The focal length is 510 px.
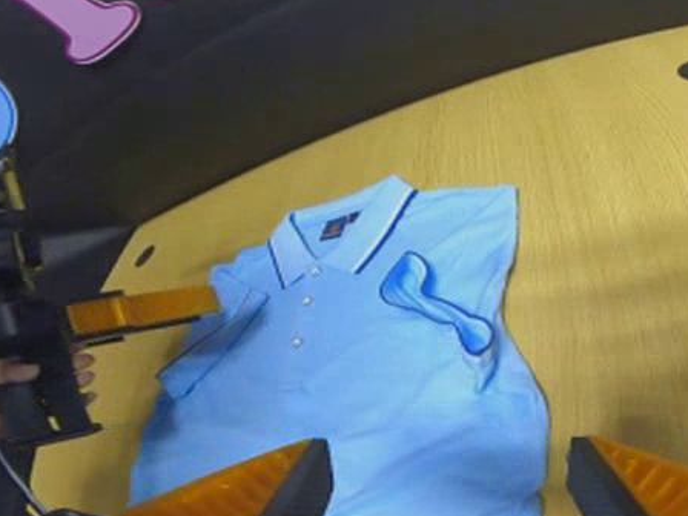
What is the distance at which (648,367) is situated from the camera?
9.31 inches

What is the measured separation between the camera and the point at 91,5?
0.46 m

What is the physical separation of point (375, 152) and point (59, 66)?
435mm

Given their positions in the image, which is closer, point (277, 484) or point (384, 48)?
point (277, 484)

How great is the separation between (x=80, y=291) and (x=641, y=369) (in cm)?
94.4

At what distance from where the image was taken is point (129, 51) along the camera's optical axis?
0.53m

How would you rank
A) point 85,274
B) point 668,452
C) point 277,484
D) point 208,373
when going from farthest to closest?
1. point 85,274
2. point 208,373
3. point 668,452
4. point 277,484

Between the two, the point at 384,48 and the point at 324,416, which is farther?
the point at 384,48

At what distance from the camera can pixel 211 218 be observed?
71.7cm

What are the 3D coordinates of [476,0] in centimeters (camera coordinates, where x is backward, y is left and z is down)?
(-47.8, -13.3, -32.5)

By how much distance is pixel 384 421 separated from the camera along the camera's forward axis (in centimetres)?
30.9

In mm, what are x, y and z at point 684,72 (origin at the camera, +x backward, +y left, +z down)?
(-402, -336, -227)

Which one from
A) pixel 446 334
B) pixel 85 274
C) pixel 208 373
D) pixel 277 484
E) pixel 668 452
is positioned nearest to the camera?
pixel 277 484

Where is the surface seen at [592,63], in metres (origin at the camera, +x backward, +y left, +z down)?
(-0.495, -0.274, -0.262)

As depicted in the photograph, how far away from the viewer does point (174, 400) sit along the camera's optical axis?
47.0 centimetres

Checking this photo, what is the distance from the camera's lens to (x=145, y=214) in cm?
81.0

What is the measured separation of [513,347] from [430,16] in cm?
42.0

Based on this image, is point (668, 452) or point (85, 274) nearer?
point (668, 452)

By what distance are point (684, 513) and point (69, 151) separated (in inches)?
30.88

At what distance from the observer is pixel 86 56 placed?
0.52m

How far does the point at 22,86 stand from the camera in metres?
0.54

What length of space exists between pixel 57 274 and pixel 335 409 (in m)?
0.76

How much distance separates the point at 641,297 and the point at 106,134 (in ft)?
2.20
